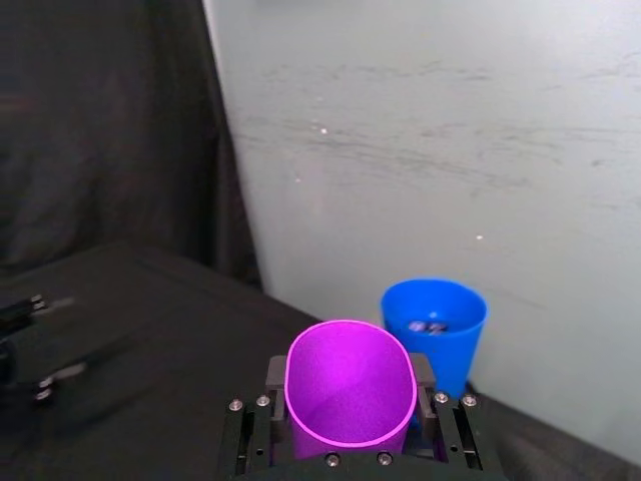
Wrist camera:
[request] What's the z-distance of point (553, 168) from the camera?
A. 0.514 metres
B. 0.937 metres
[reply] A.
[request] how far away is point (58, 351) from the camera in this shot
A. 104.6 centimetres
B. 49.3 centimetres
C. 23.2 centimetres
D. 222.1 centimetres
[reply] B.
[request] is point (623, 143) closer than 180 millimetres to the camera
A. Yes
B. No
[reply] B.
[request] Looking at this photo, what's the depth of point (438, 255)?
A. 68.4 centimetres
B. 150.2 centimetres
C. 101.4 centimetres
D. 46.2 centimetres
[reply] A.
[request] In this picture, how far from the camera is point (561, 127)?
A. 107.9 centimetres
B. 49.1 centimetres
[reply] B.
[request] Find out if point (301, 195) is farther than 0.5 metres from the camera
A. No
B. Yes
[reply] B.
